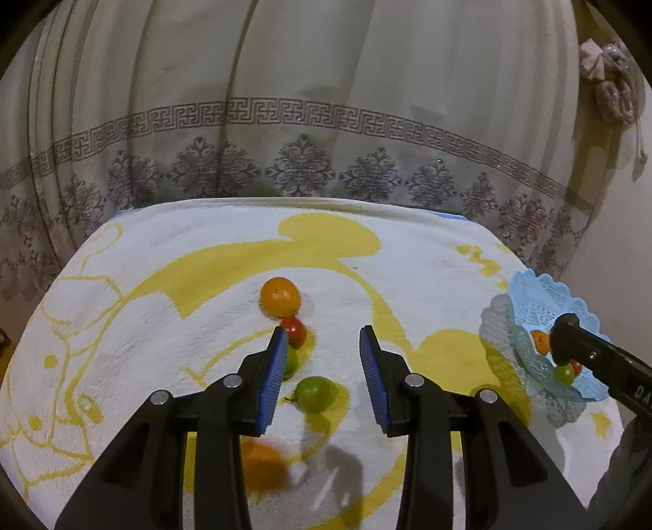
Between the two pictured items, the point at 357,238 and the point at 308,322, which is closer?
the point at 308,322

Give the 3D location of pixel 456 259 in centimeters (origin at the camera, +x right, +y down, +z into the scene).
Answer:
(20.7, -1.6, 35.1)

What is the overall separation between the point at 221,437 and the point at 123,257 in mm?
320

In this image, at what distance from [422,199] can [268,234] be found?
0.396m

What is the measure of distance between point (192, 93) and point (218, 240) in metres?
0.293

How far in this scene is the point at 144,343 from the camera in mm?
180

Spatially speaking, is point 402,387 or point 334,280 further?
point 334,280

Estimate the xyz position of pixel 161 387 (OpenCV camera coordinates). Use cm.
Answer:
(-13.0, 9.4, 15.5)

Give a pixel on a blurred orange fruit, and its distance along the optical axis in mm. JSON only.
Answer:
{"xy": [263, 467], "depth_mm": 130}

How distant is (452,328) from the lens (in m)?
0.252

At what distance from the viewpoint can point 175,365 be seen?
17.4 centimetres

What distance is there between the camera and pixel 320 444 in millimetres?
150

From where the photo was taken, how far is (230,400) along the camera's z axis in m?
0.070

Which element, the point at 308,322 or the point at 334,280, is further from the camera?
the point at 334,280

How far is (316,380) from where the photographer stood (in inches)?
6.80

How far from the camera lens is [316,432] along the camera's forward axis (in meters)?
0.157

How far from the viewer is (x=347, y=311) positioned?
25.8 cm

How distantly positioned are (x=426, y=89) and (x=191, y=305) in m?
0.542

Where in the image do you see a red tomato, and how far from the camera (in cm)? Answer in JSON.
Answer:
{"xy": [294, 330], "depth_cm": 20.8}
